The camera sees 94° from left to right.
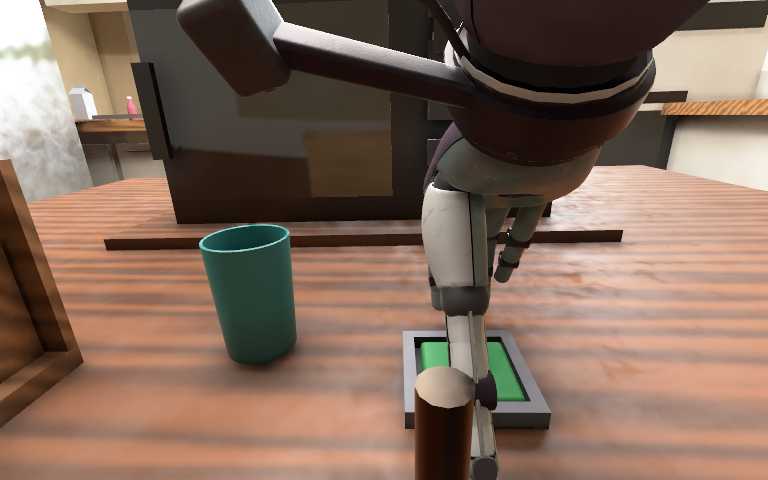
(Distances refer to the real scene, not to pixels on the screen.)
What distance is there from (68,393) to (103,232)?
448mm

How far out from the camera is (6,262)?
234 millimetres

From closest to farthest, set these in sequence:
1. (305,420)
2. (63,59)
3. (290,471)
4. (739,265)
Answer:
(290,471) → (305,420) → (739,265) → (63,59)

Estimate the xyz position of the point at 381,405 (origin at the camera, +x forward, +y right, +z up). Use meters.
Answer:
(0.222, -0.002, -0.102)

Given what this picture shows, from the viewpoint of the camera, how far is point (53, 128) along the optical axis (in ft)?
4.936

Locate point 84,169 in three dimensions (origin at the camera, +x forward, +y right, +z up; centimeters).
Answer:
(165.0, -136.6, 32.2)

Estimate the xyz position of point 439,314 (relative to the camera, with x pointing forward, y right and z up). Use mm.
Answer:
(321, 49, -66)

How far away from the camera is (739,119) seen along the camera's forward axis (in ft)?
4.482

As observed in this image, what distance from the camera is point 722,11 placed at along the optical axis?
1521 mm

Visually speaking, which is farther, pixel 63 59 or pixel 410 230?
pixel 63 59

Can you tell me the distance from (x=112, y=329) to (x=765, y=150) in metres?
1.886

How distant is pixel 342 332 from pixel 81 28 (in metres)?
3.975

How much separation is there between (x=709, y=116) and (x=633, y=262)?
5.274 feet

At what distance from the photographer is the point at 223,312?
248 millimetres

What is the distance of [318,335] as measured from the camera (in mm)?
296

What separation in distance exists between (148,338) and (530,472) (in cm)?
29.5

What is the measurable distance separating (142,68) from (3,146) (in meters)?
1.381

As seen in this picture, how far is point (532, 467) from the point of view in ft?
0.593

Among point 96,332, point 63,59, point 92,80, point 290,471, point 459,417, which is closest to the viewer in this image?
point 459,417

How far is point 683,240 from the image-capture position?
47.7 cm

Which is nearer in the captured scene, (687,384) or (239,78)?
(239,78)

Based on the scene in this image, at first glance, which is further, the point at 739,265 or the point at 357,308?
the point at 739,265

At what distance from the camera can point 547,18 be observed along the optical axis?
8.1cm
